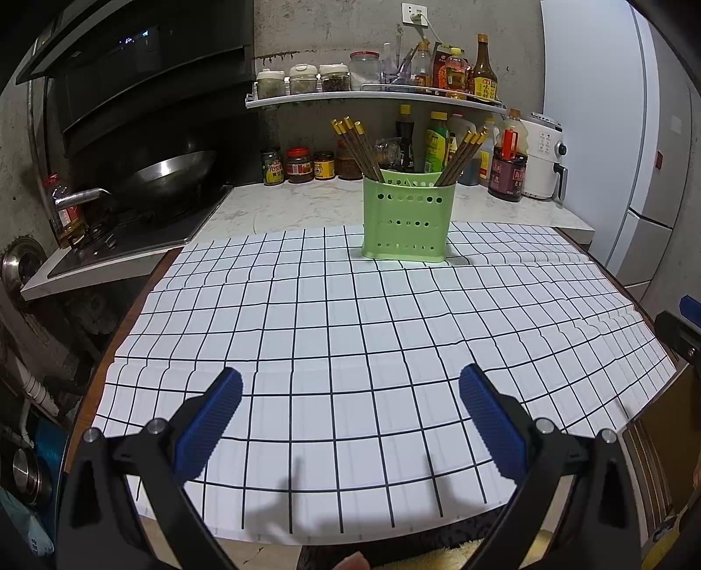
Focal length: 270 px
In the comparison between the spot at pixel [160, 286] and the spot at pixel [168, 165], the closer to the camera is the spot at pixel [160, 286].
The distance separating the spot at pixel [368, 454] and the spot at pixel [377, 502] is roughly 46 mm.
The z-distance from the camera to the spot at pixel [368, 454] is 203 mm.
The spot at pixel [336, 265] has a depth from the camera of 419 mm.
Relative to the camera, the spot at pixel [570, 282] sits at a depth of 378 mm.
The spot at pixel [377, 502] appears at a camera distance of 168 mm.
